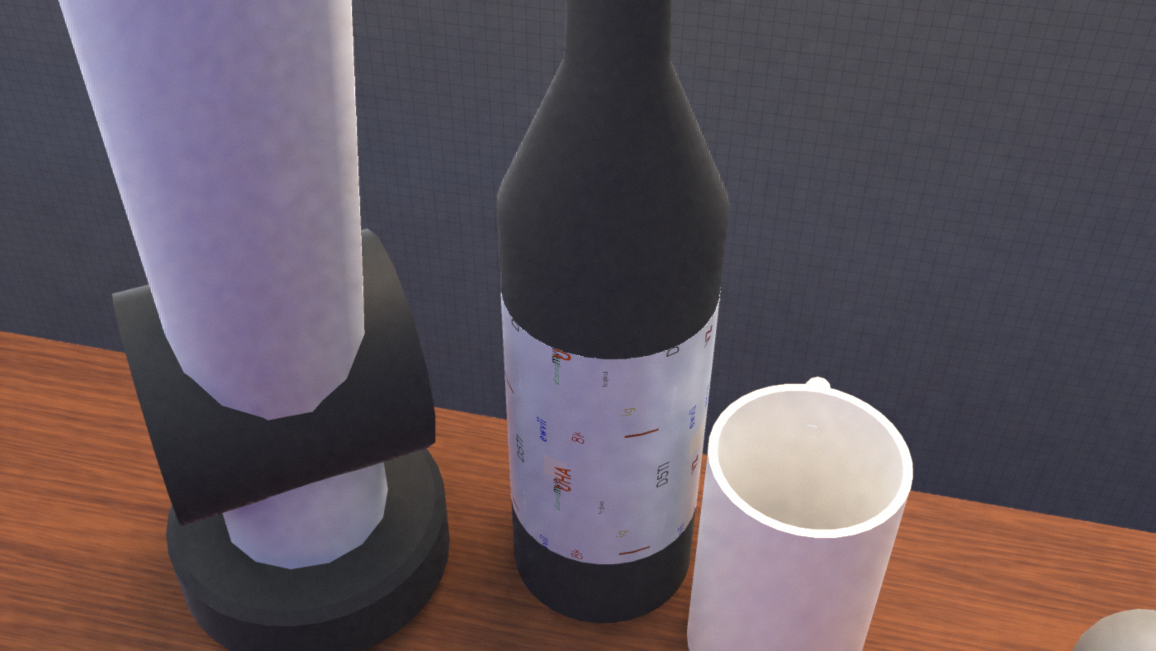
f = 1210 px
Question: Please tell me the depth of the point at (664, 312) as seen from the camera.
Answer: 38.3 cm.

Question: How much farther off is the point at (957, 281) than the point at (166, 341)?
Answer: 33.4 cm.

Question: Does the point at (223, 307) lie farther from the camera than the mug at (803, 484)? Yes or no?
Answer: No.

Question: the depth at the point at (292, 283)?
Answer: 34.1 cm.

Question: How far does the camera sit from the point at (546, 332)?
Answer: 39.3 cm.

Question: Is the camera more than 60 cm away from the point at (687, 455)? Yes or no?
Answer: No.

Question: Measure how far the point at (166, 341) and the mug at (803, 484) are from each other.
Answer: 24.1 cm.

